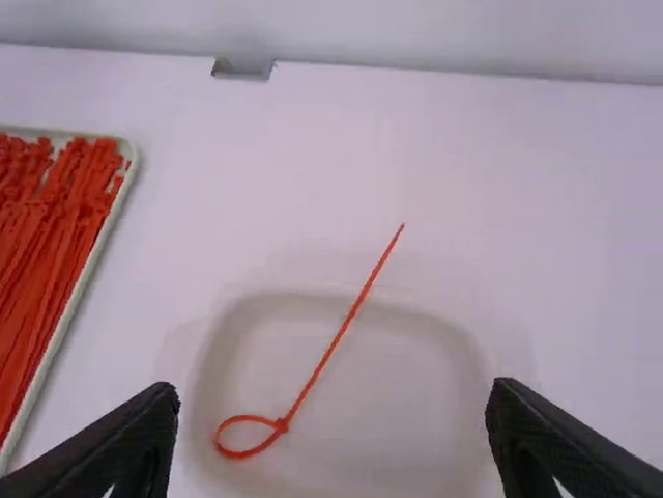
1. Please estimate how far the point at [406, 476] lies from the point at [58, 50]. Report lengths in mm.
564 millimeters
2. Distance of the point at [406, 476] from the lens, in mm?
256 millimeters
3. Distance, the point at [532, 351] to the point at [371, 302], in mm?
123 millimeters
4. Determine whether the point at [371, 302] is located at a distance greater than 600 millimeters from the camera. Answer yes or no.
no
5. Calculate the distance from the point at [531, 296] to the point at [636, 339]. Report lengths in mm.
76 millimeters
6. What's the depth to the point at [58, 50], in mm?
465 millimeters
